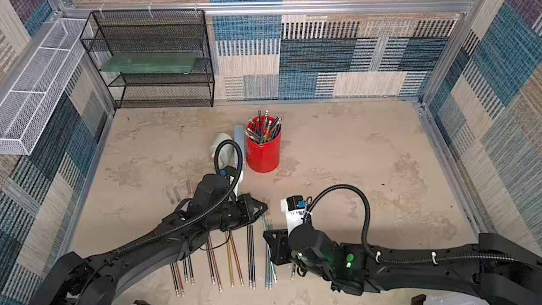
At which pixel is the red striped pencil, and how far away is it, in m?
(180, 283), 0.831 m
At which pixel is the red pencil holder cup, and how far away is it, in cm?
(263, 132), 96.4 cm
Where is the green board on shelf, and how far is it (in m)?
(119, 63), 1.001 m
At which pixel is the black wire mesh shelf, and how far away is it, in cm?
(146, 59), 99.4 cm
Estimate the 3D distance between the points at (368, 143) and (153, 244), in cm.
81.2
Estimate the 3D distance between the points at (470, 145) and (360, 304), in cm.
61.1
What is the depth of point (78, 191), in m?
1.045
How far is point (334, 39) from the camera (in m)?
1.082
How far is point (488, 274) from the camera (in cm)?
47.6
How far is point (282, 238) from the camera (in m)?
0.705
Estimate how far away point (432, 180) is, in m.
1.023
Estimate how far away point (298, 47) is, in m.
1.096
